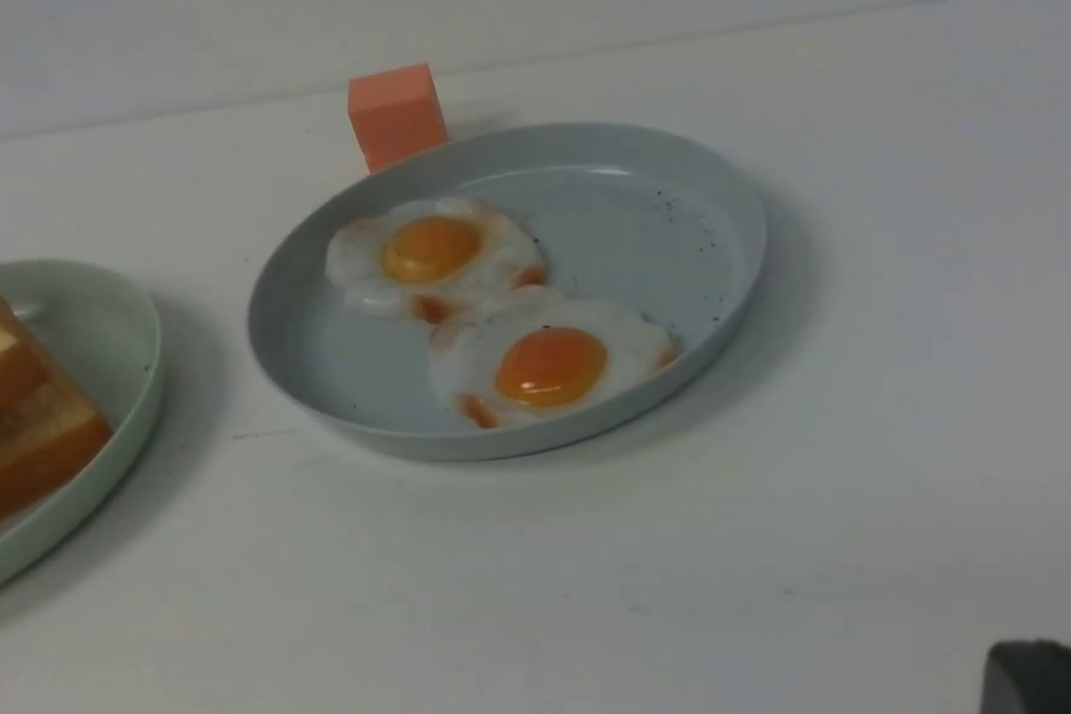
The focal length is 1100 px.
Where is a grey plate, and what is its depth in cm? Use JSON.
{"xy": [636, 208], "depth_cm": 43.6}
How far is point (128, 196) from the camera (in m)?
0.52
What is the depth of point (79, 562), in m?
0.35
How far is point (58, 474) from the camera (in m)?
0.36
